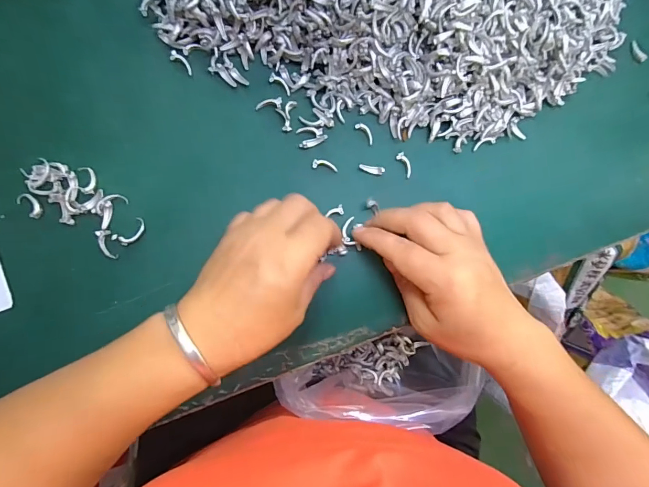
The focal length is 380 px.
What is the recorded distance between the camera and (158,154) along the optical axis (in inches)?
11.32

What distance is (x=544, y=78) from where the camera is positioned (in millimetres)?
306

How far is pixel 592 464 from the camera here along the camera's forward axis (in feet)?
0.80

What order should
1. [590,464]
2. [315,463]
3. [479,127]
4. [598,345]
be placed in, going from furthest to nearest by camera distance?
[598,345] → [479,127] → [590,464] → [315,463]

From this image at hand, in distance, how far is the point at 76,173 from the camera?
274mm

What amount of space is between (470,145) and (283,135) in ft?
0.51

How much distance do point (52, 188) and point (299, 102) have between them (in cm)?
19.2

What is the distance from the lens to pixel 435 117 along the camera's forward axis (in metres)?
0.30

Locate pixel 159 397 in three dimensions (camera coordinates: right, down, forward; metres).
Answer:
(-0.088, 0.082, 0.201)

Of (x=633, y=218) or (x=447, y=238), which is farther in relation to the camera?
(x=633, y=218)

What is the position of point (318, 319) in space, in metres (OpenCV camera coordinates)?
(-0.005, 0.059, 0.290)

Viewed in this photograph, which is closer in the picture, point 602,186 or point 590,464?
point 590,464

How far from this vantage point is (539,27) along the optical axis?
284mm

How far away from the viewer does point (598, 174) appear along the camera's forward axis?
0.33m

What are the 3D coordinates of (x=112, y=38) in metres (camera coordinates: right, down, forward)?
(-0.161, -0.156, 0.286)

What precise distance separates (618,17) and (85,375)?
1.616ft

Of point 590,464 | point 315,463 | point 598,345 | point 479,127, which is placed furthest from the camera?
point 598,345

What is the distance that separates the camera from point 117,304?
27.4 cm

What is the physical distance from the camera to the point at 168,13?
0.28 metres

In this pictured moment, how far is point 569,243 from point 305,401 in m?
0.25

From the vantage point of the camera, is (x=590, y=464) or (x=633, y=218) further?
(x=633, y=218)

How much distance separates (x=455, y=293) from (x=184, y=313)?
0.542ft

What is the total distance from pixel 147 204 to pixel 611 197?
0.39 m
